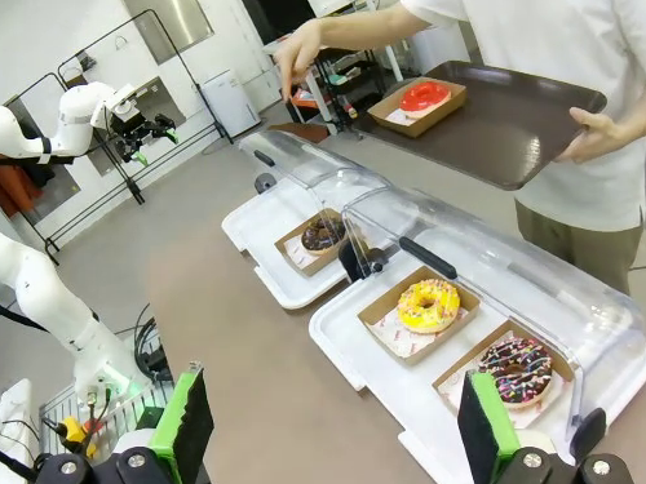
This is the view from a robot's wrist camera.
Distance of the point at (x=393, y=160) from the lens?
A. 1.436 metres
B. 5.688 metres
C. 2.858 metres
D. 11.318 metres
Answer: C
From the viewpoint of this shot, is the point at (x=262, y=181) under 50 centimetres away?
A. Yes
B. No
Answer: B
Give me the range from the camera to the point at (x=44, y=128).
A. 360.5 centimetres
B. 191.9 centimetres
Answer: A
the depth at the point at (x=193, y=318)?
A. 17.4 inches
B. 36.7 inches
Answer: B
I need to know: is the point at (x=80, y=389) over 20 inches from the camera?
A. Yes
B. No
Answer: A
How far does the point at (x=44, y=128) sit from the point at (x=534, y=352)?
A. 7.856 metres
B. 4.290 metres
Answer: B
